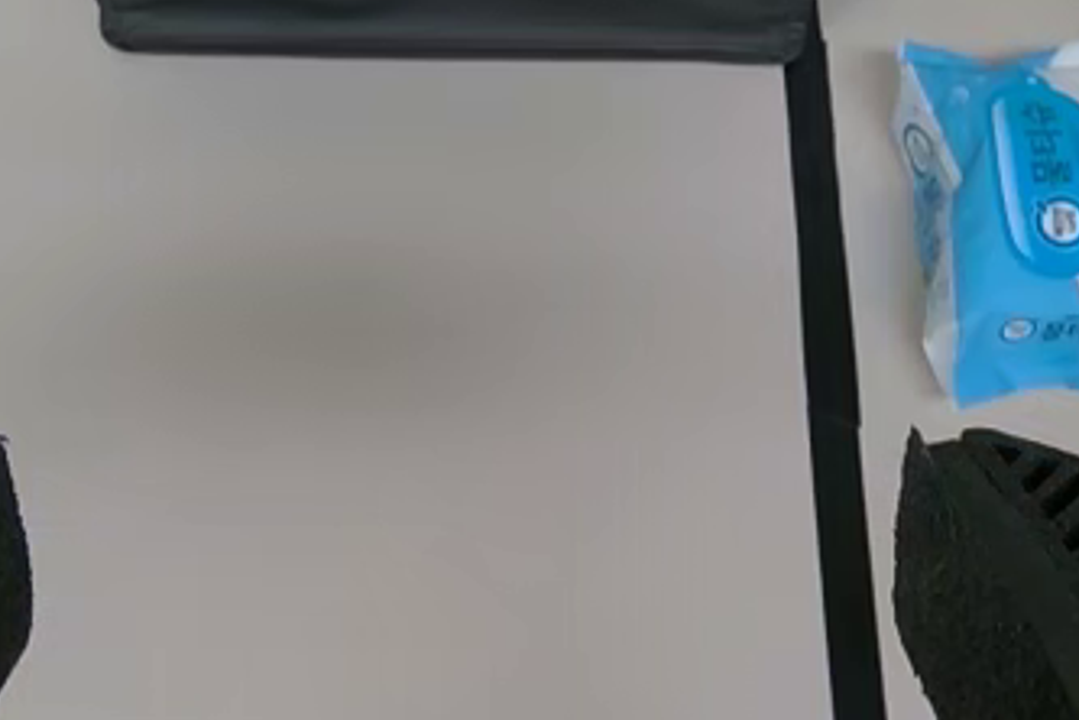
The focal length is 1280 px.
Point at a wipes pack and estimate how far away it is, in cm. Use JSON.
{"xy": [1051, 293], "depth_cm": 43.9}
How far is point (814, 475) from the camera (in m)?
0.464
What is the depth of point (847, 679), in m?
0.434
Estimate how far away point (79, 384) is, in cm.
47.5
